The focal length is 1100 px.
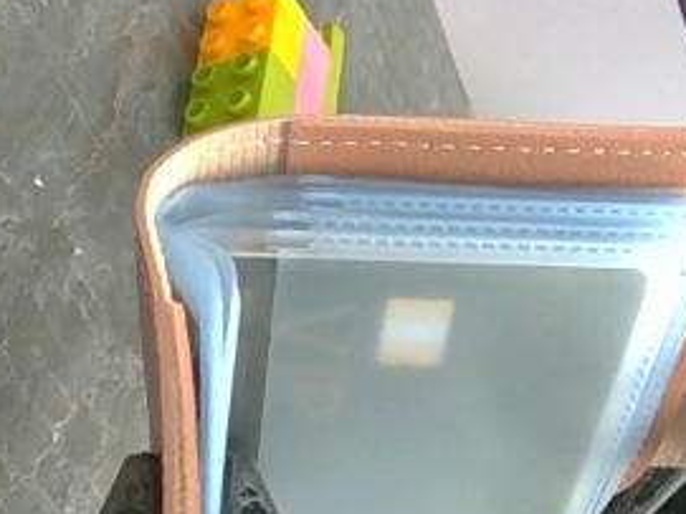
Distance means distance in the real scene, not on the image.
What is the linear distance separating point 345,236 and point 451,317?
0.02 m

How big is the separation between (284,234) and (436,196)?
0.064 feet

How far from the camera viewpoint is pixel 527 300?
5.89 inches

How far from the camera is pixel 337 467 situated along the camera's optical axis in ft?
0.54

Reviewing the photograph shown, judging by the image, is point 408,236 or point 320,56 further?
point 320,56

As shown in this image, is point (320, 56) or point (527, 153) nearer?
point (527, 153)

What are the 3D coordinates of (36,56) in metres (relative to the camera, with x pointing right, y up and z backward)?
(-0.090, 0.058, -0.315)

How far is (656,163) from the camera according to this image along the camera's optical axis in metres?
0.14

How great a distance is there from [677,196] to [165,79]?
262mm

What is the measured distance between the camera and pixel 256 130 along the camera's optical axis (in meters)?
0.13

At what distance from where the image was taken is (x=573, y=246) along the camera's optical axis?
0.14 metres

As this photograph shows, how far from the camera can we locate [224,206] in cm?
13.4

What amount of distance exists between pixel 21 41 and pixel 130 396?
0.11 m

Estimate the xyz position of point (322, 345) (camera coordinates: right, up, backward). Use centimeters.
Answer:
(-0.3, -1.2, -14.9)

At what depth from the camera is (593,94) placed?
2.317ft

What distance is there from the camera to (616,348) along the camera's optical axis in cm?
15.6

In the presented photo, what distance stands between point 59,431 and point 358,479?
0.15m

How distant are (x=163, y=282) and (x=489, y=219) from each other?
4.3 cm

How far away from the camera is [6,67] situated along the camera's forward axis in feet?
0.99

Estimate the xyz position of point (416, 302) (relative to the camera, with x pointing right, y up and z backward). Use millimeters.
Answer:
(9, -6, -148)
